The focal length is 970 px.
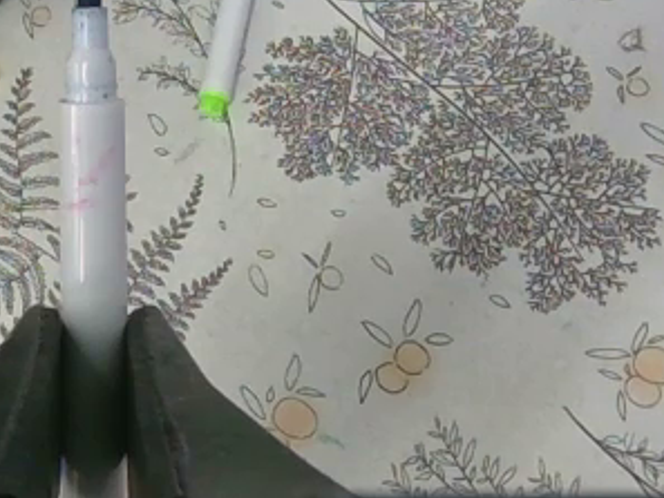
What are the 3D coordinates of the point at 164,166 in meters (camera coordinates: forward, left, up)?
(0.300, 0.053, 0.026)

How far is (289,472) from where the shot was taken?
8.6 cm

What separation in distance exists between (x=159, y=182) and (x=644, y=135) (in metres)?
0.138

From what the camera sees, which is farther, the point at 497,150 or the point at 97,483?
the point at 497,150

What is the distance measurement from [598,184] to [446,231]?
0.042 meters

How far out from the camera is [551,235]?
0.948 ft

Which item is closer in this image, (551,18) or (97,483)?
(97,483)

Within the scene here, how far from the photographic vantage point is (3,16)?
314 millimetres

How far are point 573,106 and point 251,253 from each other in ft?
0.328

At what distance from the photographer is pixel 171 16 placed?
1.017ft

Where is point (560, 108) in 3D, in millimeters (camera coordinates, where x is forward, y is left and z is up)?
(296, -62, 40)

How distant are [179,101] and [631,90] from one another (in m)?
0.129

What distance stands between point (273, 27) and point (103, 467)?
203 millimetres

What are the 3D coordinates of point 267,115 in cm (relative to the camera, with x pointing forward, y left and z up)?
(30.1, 2.1, 4.1)

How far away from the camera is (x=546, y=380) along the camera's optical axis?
0.281m

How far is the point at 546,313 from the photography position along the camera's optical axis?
28.5 centimetres

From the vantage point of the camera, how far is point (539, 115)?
0.296 metres

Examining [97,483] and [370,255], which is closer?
[97,483]

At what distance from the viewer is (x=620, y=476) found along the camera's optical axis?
27.5cm

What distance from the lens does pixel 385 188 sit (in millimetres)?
294

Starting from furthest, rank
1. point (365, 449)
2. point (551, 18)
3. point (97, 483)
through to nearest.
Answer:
point (551, 18)
point (365, 449)
point (97, 483)

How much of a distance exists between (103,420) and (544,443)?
174mm

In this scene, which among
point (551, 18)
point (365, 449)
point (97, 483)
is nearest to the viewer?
point (97, 483)
